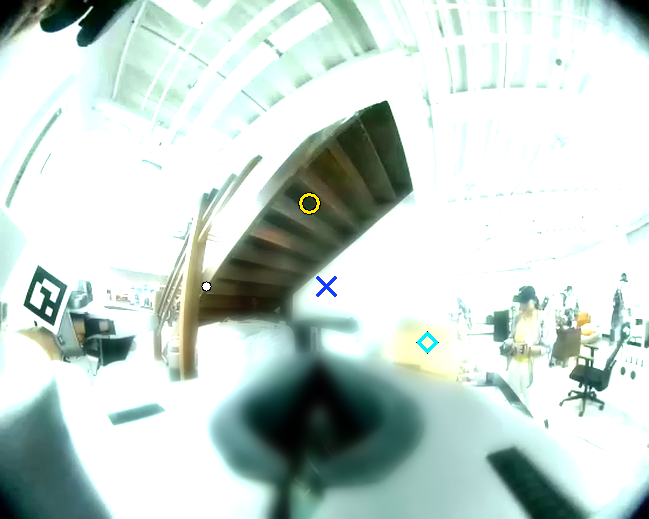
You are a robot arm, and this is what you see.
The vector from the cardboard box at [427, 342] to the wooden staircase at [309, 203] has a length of 142 cm.
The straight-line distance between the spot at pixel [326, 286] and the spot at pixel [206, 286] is 137 cm.
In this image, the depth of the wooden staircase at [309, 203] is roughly 145 cm.
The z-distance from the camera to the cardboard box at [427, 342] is 111 cm.
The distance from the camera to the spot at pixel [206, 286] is 144 cm.
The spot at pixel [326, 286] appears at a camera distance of 224 cm.
